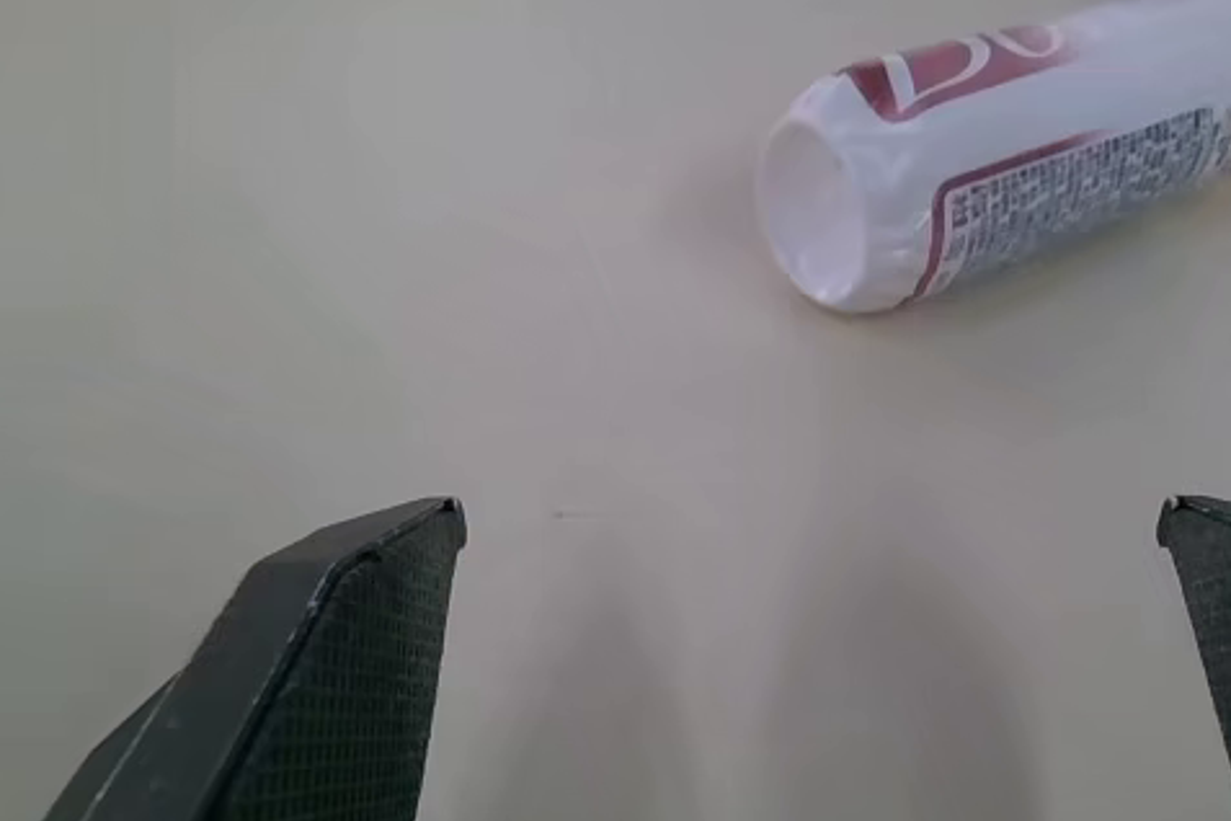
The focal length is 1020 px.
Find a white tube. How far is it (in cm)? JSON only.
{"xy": [925, 169], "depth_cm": 16.5}
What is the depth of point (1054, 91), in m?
0.175
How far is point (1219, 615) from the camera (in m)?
0.090
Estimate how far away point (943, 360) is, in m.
0.174
